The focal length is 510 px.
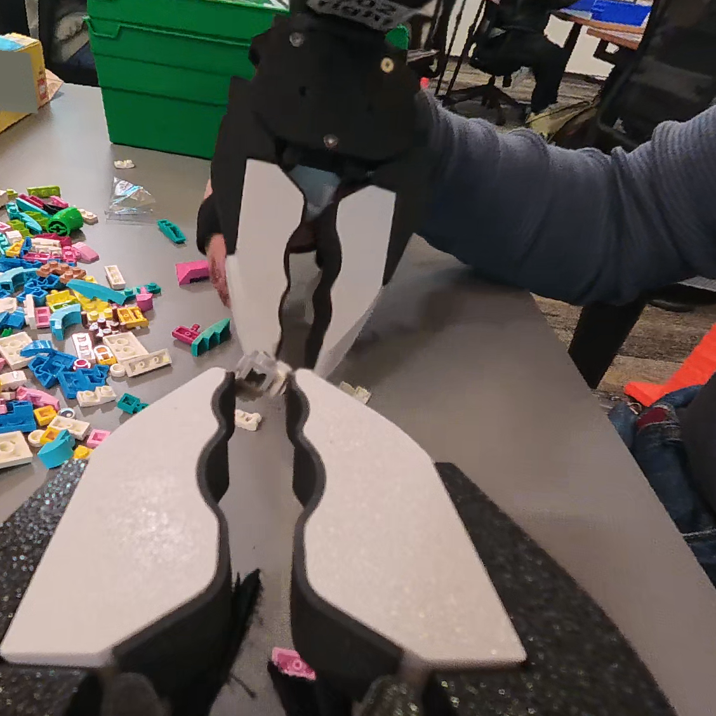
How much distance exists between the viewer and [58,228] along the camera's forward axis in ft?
1.090

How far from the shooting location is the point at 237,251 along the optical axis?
0.212 m

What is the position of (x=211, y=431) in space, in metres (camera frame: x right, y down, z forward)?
(-0.030, 0.015, 0.098)

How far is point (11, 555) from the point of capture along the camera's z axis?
64 millimetres

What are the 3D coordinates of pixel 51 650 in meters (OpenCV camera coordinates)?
(-0.038, 0.036, 0.053)

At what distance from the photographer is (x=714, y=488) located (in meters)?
0.352

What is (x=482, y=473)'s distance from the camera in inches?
9.69

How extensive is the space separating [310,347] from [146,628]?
0.173 meters

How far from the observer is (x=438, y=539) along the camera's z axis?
3.18 inches

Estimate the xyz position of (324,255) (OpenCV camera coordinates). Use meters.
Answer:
(-0.018, -0.045, 0.240)

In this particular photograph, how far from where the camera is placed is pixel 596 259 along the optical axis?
39.6 centimetres

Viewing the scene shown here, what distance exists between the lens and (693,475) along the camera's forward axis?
0.377 meters

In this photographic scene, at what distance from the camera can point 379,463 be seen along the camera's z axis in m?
0.096
